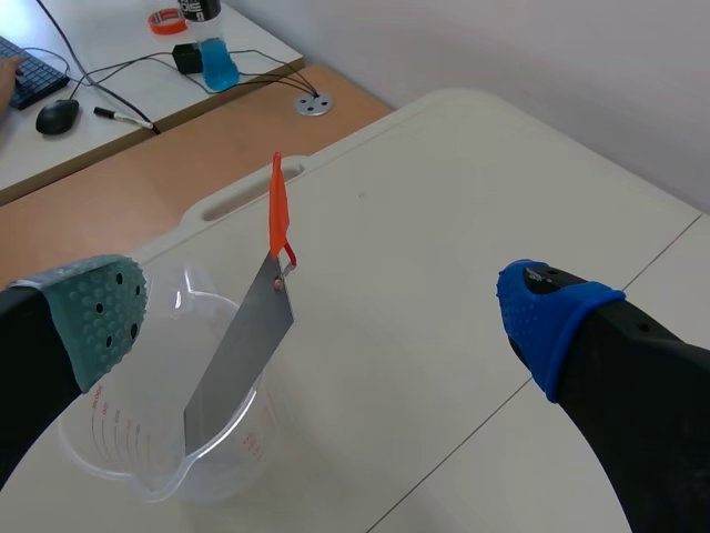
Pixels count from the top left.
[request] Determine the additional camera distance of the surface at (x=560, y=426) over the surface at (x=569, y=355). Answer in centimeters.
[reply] 17.3 cm
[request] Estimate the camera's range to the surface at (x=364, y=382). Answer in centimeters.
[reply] 28.6 cm
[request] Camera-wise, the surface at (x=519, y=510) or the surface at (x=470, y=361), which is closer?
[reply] the surface at (x=519, y=510)
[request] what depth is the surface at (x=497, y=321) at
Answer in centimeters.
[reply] 30.9 cm
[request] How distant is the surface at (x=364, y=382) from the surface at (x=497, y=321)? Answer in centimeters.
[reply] 10.4 cm
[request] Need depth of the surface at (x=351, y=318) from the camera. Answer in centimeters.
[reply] 31.5 cm
